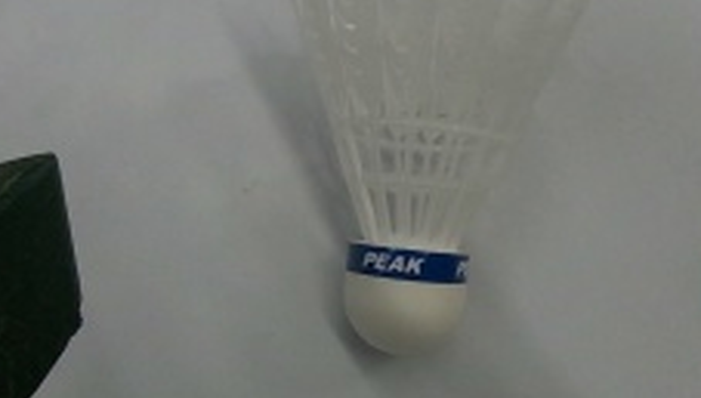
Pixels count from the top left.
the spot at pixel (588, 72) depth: 0.175 m.
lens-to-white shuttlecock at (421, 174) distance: 0.131 m.
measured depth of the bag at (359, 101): No bag in this image.
